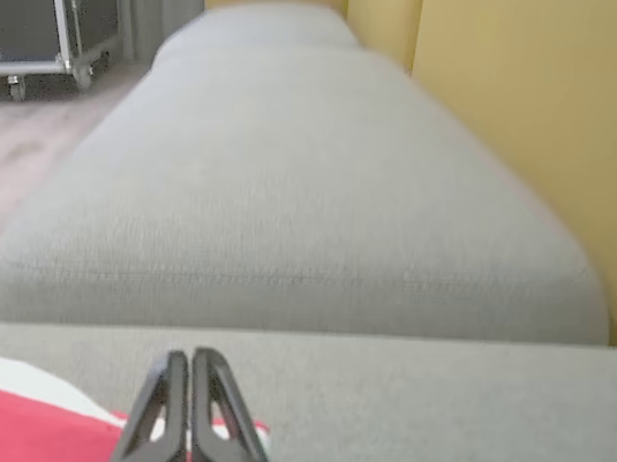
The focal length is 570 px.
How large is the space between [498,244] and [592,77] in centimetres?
23.5

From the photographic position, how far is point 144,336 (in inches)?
12.35

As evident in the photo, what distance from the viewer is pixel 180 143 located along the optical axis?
66.2cm

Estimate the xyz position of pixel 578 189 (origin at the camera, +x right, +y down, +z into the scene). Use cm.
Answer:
(26.1, -3.7, 64.1)

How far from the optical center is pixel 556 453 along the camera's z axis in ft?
0.839

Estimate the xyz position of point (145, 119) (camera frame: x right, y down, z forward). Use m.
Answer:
(-0.221, -0.154, 0.779)

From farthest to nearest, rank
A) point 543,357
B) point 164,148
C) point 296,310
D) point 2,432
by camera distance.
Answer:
1. point 164,148
2. point 296,310
3. point 543,357
4. point 2,432

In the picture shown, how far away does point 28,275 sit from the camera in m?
0.459

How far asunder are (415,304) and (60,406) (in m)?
0.359

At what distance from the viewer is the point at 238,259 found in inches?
18.90

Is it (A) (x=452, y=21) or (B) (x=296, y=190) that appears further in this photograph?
(A) (x=452, y=21)

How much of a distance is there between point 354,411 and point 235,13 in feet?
7.158

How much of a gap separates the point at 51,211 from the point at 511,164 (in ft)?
1.896

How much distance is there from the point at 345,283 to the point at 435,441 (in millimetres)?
234

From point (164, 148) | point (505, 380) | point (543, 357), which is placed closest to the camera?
point (505, 380)

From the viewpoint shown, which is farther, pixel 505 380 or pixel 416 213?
pixel 416 213

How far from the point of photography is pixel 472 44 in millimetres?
1041

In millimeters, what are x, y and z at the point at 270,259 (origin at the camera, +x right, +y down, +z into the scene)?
(-32, 24, 482)

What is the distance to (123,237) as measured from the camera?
0.485 m

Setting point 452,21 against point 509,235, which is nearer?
point 509,235

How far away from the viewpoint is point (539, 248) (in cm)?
53.7

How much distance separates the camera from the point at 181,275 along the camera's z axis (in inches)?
18.45

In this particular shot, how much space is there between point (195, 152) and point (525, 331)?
366mm
